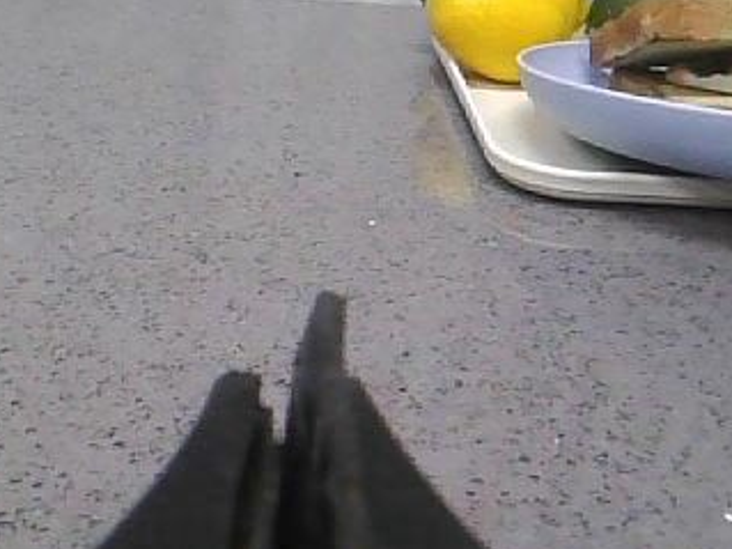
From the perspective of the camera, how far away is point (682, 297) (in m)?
0.378

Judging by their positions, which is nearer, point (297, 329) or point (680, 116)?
point (297, 329)

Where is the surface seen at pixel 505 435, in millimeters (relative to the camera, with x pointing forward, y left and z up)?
(294, -36, -41)

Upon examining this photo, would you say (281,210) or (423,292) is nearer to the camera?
(423,292)

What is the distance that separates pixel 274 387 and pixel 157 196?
14.1 centimetres

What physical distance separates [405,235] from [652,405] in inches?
4.78

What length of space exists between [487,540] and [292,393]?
0.137 metres

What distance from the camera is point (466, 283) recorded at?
37.2 cm

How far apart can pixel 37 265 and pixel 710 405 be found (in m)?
0.208

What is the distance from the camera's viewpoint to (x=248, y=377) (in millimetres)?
124

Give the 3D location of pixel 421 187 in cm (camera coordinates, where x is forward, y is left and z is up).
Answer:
(45.0, -2.2, 3.5)

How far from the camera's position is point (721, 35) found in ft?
1.462

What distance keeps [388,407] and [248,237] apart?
0.375ft

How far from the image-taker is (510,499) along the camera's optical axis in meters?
0.271

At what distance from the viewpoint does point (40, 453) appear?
0.888 feet

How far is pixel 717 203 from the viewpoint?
17.61 inches

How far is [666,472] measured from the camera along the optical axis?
0.286 metres

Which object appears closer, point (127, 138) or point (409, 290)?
point (409, 290)

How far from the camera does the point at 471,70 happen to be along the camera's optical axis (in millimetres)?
588

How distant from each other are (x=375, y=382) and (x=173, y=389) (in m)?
0.055

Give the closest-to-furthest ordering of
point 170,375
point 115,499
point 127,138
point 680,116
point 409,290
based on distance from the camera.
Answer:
point 115,499 < point 170,375 < point 409,290 < point 680,116 < point 127,138

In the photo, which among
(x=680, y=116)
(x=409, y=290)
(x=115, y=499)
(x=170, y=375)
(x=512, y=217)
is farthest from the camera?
(x=512, y=217)

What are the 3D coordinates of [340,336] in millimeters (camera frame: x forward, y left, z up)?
(137, 3, -7)
